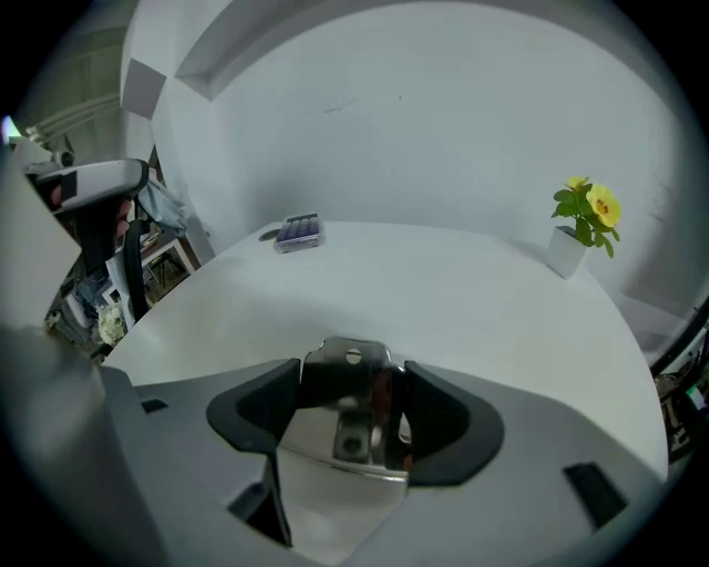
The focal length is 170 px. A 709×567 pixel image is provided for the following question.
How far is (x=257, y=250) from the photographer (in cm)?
31.4

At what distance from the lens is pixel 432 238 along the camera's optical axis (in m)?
0.289

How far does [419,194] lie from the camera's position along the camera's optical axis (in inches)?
14.99

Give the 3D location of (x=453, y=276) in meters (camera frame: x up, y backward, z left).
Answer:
(0.005, -0.201, -0.129)

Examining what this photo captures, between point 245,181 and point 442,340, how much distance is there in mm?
822

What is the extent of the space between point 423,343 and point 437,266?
4.99 inches

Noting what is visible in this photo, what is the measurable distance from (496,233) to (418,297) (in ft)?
1.212

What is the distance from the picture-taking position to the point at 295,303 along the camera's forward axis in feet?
0.611

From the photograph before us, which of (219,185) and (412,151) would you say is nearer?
(412,151)

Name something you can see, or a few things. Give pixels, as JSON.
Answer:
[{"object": "metal clip", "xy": [346, 437]}]

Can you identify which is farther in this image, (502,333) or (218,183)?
(218,183)

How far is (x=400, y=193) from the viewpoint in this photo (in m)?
0.398

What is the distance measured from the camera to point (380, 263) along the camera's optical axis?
0.781 ft

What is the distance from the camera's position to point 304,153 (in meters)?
0.417

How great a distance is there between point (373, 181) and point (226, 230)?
2.242 feet

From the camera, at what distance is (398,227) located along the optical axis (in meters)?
0.342

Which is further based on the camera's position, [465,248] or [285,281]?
[465,248]

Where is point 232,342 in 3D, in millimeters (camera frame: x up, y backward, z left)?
(-66, -147, 131)
